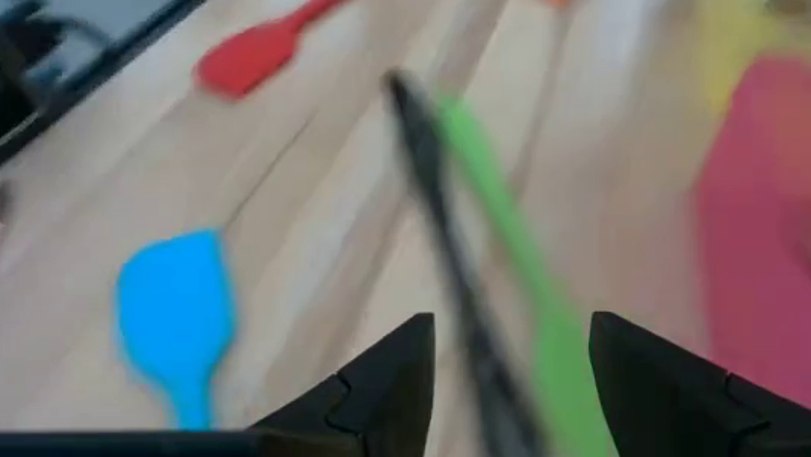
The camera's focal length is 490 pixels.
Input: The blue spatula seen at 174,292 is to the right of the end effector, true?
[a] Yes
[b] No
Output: b
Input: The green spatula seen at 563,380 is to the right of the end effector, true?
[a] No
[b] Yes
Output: b
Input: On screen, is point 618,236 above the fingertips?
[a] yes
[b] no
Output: a
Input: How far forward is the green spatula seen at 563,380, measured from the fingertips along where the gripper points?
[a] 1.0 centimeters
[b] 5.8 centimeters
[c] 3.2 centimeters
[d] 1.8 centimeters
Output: b
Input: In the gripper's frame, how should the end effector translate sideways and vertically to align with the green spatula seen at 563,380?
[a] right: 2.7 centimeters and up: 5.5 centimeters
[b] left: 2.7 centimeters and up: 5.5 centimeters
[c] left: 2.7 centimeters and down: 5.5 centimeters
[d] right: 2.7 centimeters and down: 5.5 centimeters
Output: d
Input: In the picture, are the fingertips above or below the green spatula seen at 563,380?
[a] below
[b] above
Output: b
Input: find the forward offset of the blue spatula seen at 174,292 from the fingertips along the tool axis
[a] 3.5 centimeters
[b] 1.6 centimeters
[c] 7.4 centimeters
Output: c
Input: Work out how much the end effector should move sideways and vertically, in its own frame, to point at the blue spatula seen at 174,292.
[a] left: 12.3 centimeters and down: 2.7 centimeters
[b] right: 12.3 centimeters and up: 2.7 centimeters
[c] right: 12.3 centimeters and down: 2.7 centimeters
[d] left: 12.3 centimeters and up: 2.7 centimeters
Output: a
